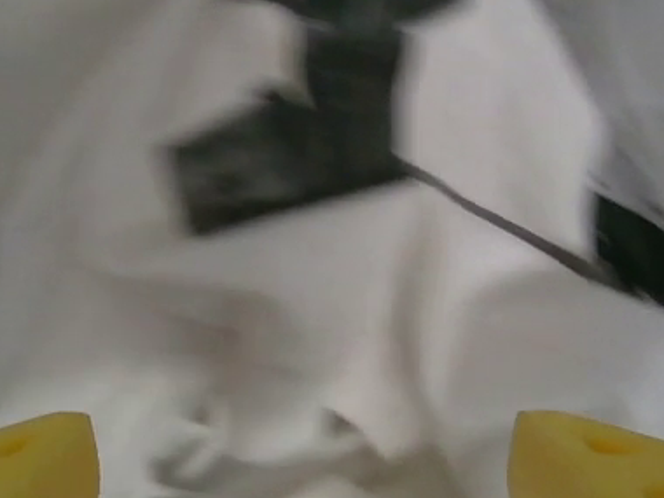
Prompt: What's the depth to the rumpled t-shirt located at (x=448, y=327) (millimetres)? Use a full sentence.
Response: In camera coordinates, the rumpled t-shirt located at (x=448, y=327) has a depth of 179 mm.

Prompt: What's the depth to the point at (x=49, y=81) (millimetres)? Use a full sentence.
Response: In camera coordinates, the point at (x=49, y=81) has a depth of 184 mm.

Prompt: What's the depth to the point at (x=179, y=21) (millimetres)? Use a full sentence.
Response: In camera coordinates, the point at (x=179, y=21) has a depth of 152 mm.

